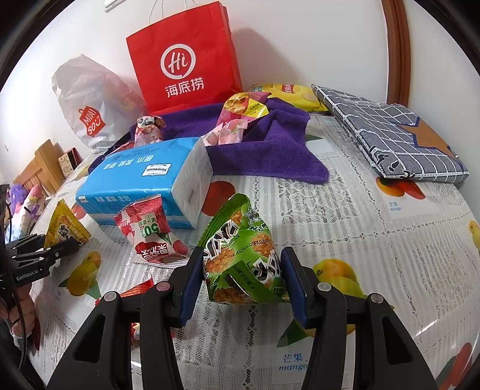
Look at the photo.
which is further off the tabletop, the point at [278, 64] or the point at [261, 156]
It's the point at [278, 64].
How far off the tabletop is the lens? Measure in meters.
The camera is at 0.129 m.
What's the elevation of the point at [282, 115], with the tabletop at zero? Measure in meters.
Its height is 0.043 m.
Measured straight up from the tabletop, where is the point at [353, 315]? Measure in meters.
It's 0.046 m up.
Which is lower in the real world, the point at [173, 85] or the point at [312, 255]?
It's the point at [312, 255].
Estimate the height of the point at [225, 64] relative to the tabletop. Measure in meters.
Its height is 0.121 m.
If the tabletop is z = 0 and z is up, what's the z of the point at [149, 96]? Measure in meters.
Its height is 0.095 m.
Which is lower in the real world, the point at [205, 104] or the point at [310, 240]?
The point at [310, 240] is lower.
